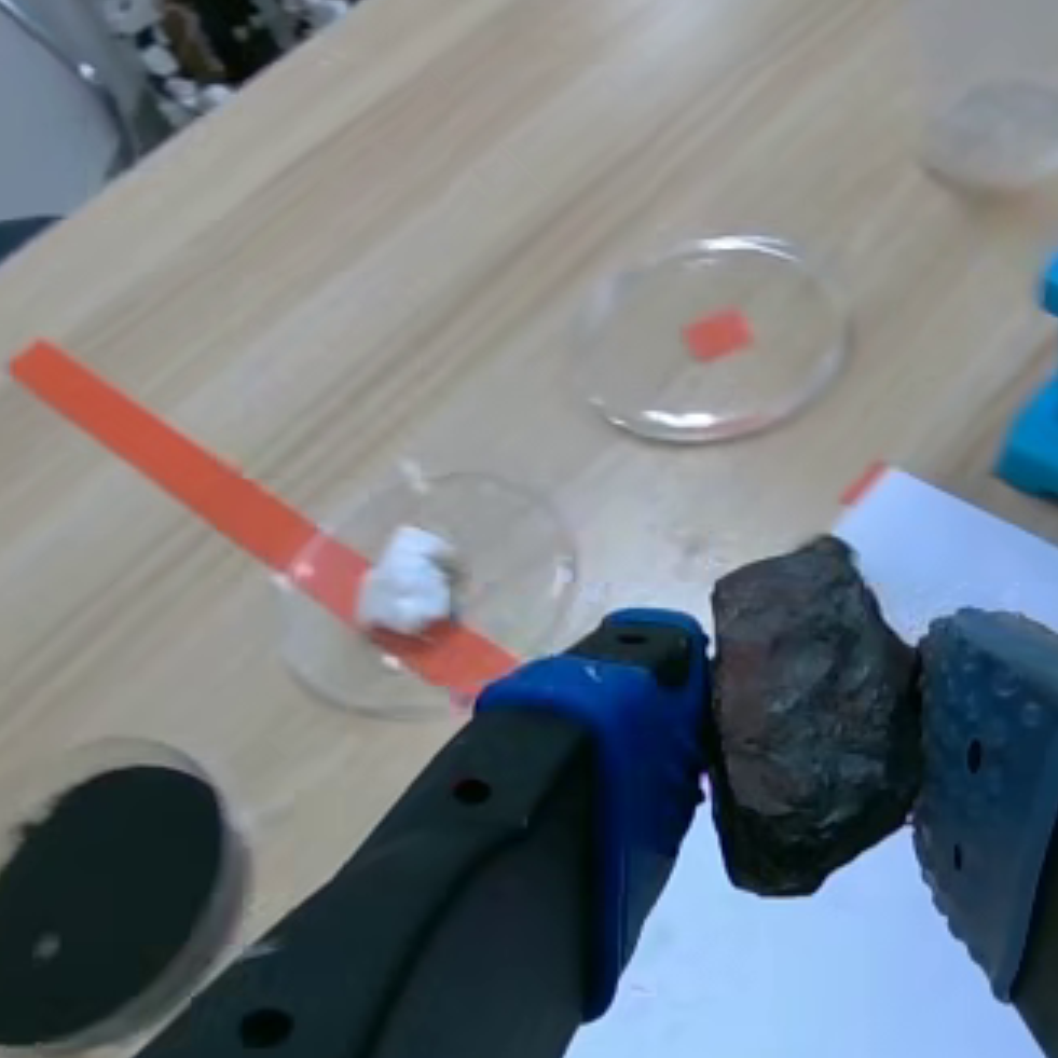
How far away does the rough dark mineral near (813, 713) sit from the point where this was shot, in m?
0.133 m, roughly.
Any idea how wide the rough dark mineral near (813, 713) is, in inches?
Maybe 0.9 in.
